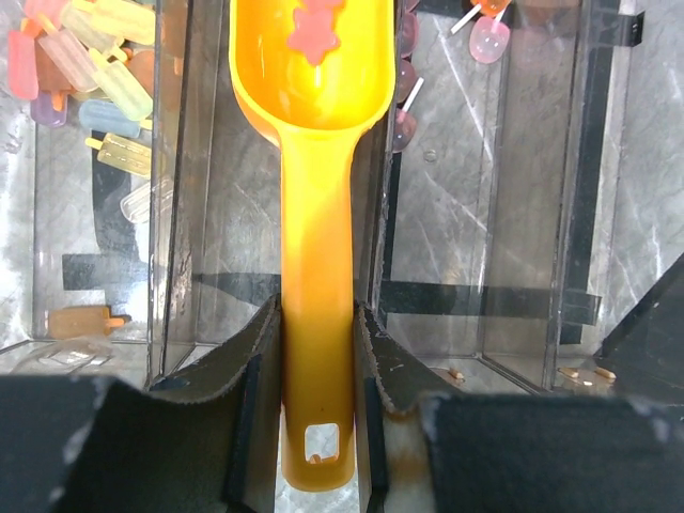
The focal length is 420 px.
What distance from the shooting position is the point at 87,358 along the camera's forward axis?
0.21 m

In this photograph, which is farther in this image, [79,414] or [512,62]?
[512,62]

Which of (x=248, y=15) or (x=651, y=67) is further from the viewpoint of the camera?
(x=651, y=67)

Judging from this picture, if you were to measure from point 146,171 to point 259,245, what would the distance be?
0.07 meters

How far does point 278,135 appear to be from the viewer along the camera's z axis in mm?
133

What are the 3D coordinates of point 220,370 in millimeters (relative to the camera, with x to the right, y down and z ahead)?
(-24, 22, 84)

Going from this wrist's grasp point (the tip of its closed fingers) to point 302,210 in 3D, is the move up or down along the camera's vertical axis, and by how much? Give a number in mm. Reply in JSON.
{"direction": "up", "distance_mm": 33}

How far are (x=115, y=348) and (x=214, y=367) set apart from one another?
0.15 metres

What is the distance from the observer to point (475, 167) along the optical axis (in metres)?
0.23

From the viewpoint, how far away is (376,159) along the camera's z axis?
0.727ft

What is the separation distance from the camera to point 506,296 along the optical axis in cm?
23.8

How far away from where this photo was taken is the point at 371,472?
0.07 m

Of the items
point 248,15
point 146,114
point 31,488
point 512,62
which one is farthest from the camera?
point 512,62

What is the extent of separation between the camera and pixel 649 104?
0.24 metres

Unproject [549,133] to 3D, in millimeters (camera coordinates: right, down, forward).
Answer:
(119, -72, 236)

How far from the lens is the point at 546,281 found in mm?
241

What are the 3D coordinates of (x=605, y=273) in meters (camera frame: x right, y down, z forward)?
(0.157, 0.008, 0.246)

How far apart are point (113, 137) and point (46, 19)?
5.5 cm

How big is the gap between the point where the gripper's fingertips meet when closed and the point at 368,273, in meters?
0.08

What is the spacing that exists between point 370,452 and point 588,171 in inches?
9.34

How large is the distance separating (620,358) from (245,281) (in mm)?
225

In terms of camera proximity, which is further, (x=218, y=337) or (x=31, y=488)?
(x=218, y=337)

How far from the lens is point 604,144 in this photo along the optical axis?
0.24 meters

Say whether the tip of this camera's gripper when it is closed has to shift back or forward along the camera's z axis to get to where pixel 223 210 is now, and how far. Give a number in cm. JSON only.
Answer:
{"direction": "forward", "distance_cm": 6.5}

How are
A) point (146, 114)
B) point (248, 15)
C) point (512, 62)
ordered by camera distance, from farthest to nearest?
1. point (512, 62)
2. point (146, 114)
3. point (248, 15)

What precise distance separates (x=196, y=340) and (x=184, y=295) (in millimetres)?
25

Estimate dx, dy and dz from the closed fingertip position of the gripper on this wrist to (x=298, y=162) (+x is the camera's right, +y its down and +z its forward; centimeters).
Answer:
(-0.7, -4.8, -1.9)
